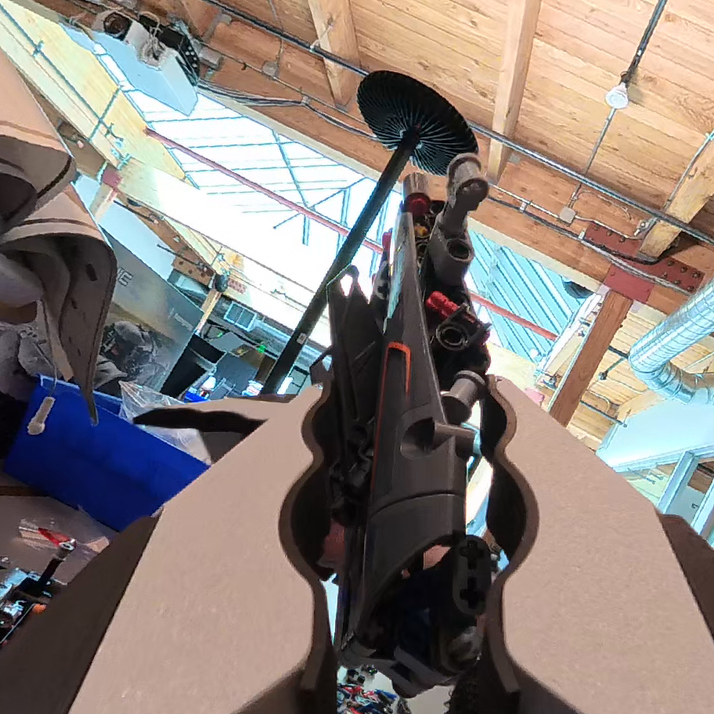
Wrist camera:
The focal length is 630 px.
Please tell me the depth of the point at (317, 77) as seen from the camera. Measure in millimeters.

I'd say 5154 millimeters.

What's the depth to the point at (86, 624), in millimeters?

The camera is 75 millimeters from the point at (86, 624).

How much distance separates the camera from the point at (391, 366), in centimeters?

Roughly 13.3 centimeters from the viewpoint.

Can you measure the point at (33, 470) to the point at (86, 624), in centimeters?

64.2 centimeters

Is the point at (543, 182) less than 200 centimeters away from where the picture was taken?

no

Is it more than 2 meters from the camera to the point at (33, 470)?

no

